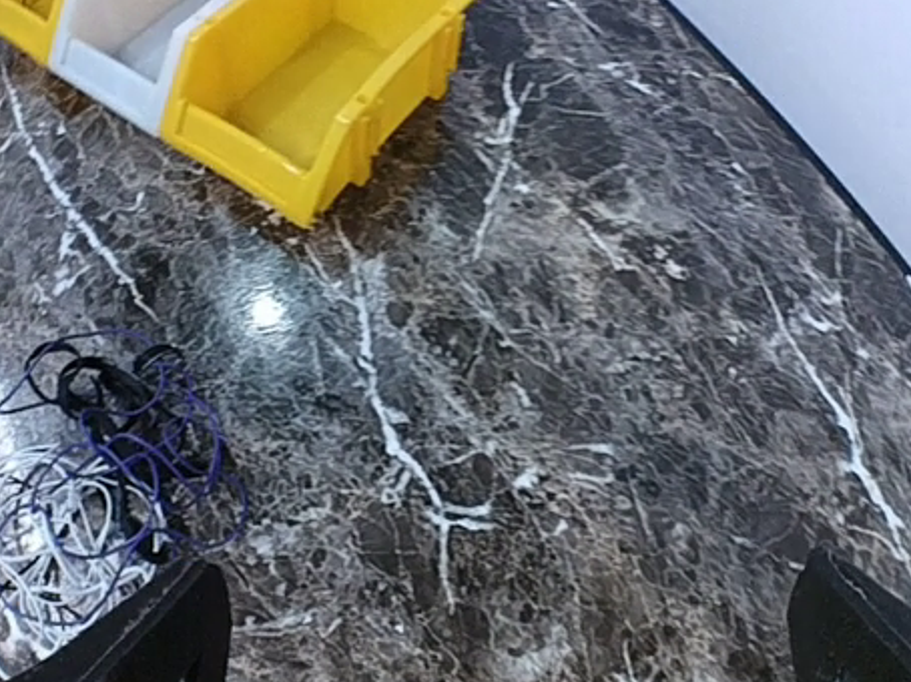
Question: If the gripper moves 51 centimeters in the direction it points, is it still short of the yellow plastic bin seen at (295,81), or not?
Answer: No.

Question: Give me the in-plane correction for aiming the gripper at the yellow plastic bin seen at (295,81).
Answer: Left by 14.6 centimeters; up by 0.4 centimeters.

